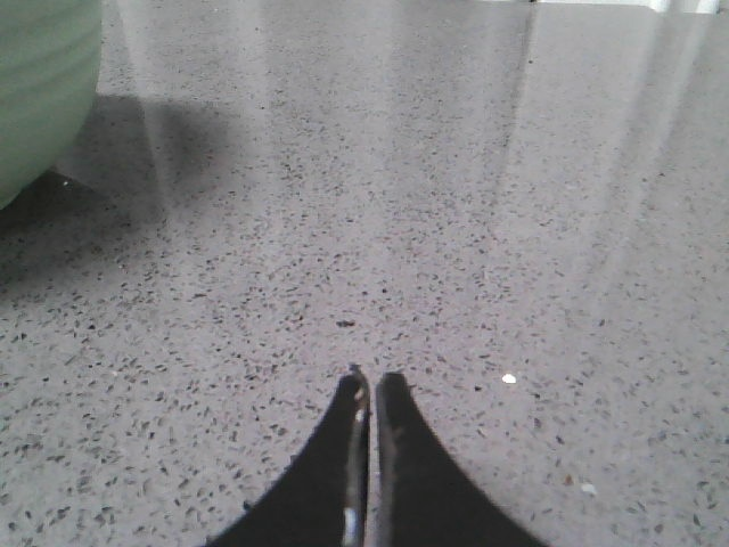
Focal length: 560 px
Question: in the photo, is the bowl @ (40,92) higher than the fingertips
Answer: Yes.

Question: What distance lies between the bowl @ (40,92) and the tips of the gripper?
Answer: My estimate: 16.2 cm.

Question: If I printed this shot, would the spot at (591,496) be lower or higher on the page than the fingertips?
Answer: In the shot, the spot at (591,496) appears lower than the fingertips.

